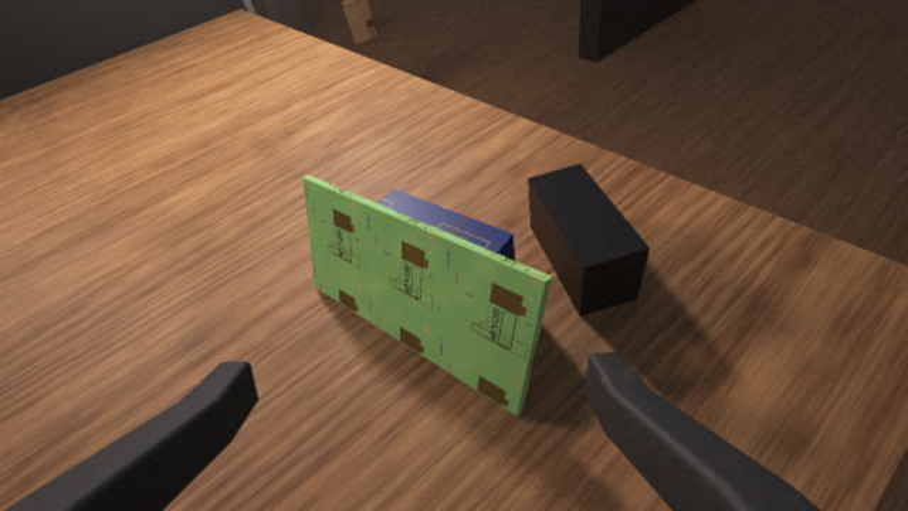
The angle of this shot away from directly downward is 44 deg.
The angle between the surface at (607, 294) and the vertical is 0 deg.
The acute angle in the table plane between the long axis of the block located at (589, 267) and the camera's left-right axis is 77 deg.
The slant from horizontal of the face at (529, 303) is 67 deg.
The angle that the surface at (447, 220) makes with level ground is 0 deg.
